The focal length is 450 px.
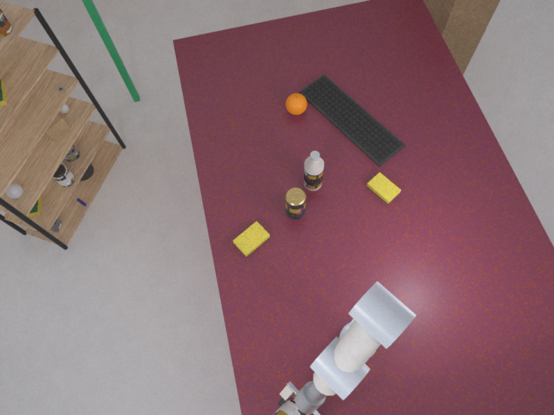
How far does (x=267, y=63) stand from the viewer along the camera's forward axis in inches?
70.81

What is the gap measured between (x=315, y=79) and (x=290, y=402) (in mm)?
1183

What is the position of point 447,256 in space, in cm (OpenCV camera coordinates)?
(54.9, 15.9, 143.5)

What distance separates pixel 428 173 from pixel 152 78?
1792 mm

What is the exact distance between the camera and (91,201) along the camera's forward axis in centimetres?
230.9

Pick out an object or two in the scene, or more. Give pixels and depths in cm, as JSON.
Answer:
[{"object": "sponge", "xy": [383, 188], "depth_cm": 151.6}, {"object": "can", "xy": [295, 203], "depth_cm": 140.0}, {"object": "bottle", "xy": [314, 171], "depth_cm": 143.1}]

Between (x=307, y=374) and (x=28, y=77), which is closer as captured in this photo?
(x=307, y=374)

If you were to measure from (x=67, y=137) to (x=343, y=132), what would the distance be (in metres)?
1.27

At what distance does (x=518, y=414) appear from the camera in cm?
123.9

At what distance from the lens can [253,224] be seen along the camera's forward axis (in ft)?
4.85

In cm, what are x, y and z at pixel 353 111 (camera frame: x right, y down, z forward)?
(28.5, -36.0, 166.5)

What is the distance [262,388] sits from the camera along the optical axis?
1.29 metres

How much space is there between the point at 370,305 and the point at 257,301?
636 millimetres

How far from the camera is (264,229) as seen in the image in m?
1.47

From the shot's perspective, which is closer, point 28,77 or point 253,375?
point 253,375

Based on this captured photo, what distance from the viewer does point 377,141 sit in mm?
1610

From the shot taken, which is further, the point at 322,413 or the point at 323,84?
the point at 323,84

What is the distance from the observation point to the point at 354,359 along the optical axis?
2.869 ft
